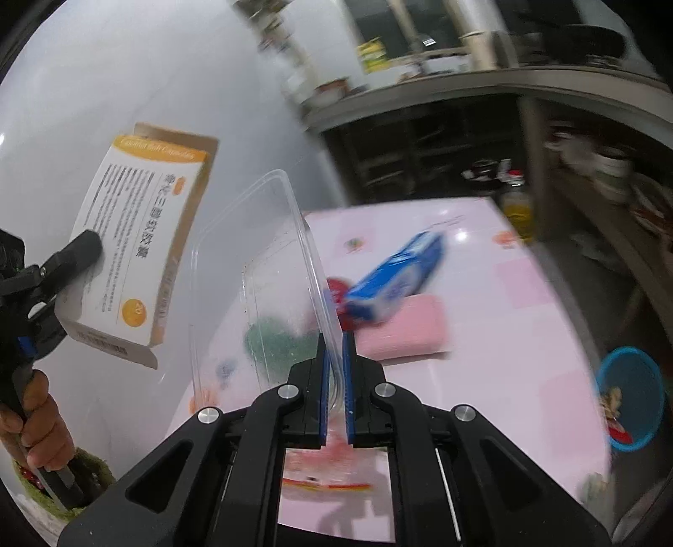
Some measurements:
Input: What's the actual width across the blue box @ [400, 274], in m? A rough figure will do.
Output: 0.06 metres.
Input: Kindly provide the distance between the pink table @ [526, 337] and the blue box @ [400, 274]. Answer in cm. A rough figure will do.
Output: 18 centimetres.
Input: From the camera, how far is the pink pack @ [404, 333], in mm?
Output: 285 millimetres.
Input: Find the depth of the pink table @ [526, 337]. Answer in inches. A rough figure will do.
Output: 9 inches.
